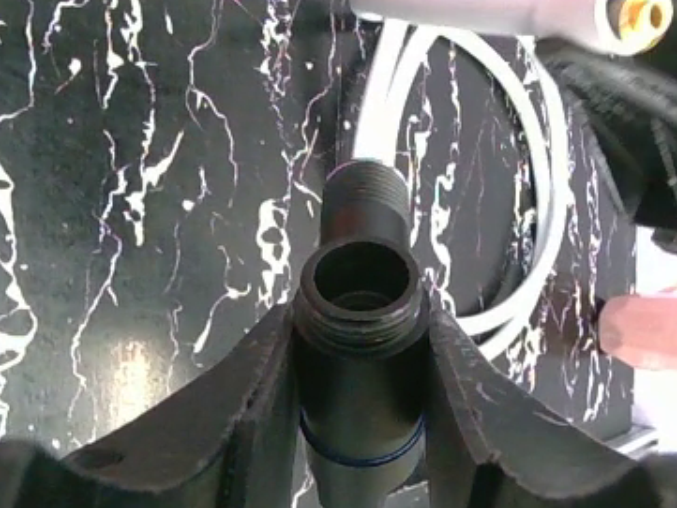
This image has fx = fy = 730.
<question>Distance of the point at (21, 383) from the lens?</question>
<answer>33.3cm</answer>
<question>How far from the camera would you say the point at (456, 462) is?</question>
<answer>8.7cm</answer>
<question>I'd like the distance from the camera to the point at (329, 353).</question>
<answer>12.3cm</answer>
